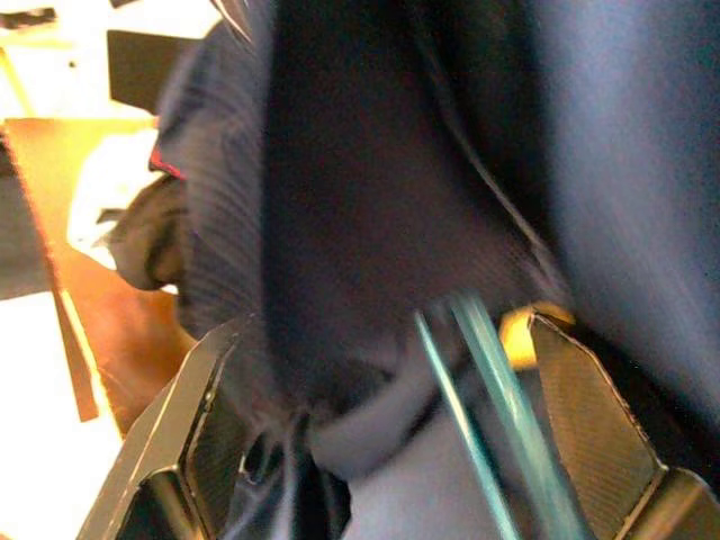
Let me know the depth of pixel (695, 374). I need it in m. 0.090
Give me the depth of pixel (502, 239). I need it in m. 0.096
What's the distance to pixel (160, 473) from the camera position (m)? 0.064
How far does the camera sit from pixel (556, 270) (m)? 0.092
